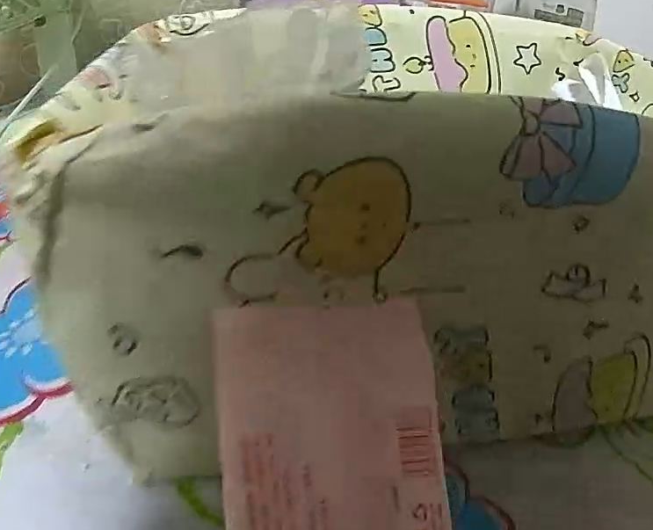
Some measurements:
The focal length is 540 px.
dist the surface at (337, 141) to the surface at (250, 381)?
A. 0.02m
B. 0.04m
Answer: B.
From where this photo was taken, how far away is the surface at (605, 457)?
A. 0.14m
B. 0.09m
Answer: A.
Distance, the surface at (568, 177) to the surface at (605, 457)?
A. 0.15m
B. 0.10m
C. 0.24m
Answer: B.
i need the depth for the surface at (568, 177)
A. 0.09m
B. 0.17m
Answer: A.
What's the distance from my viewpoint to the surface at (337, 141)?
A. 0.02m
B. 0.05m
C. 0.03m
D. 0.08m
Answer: D.
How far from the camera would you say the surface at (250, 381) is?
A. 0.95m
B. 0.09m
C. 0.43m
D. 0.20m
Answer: B.
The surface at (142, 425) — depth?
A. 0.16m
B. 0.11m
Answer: B.
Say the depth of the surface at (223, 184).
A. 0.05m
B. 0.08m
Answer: B.
